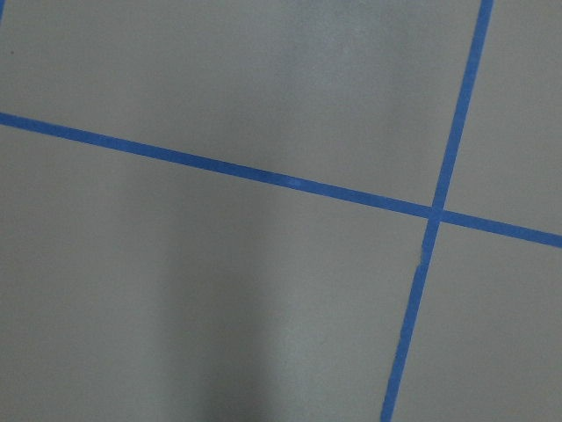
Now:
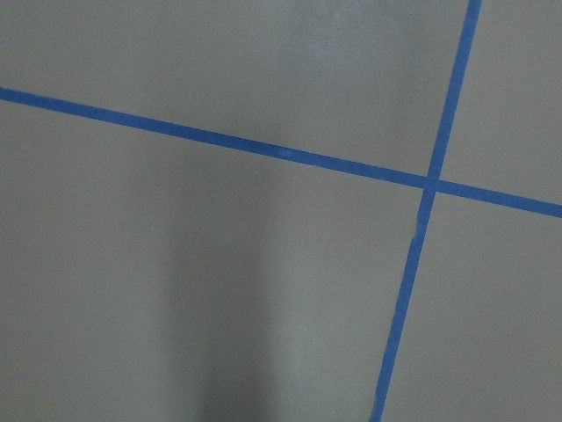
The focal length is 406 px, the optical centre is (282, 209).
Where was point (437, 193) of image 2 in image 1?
[442, 223]
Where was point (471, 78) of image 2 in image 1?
[474, 109]
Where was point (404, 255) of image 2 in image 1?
[408, 285]
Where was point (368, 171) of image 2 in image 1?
[372, 201]
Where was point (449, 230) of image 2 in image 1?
[452, 260]
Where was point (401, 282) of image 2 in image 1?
[405, 312]
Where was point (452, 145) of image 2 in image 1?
[456, 175]
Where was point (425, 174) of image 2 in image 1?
[429, 205]
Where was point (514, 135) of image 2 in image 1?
[516, 166]
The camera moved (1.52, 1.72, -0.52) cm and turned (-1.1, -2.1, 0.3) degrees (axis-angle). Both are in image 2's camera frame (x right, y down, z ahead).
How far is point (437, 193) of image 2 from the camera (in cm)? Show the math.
Same point in image 1: (442, 223)
Lens distortion: small
Corrected for the turn = (442, 223) rotated by (1.1, 2.1, -0.3) degrees = (459, 214)
Disparity in x = 459 - 437 = 22 px
Pixels from centre = 459 - 282 = 177 px
Depth = (focal length × move right - pixels from centre × move ahead) / disparity = (406 × 1.52 - 177 × (-0.52)) / 22 = (617.12 - (-92.04)) / 22 = 709.16 / 22 = 32.2 cm
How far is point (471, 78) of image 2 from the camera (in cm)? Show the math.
Same point in image 1: (474, 109)
Lens distortion: small
Corrected for the turn = (474, 109) rotated by (1.1, 2.1, -0.3) degrees = (493, 98)
Disparity in x = 493 - 471 = 22 px
Pixels from centre = 493 - 282 = 211 px
Depth = (focal length × move right - pixels from centre × move ahead) / disparity = (406 × 1.52 - 211 × (-0.52)) / 22 = (617.12 - (-109.72)) / 22 = 726.84 / 22 = 33.0 cm
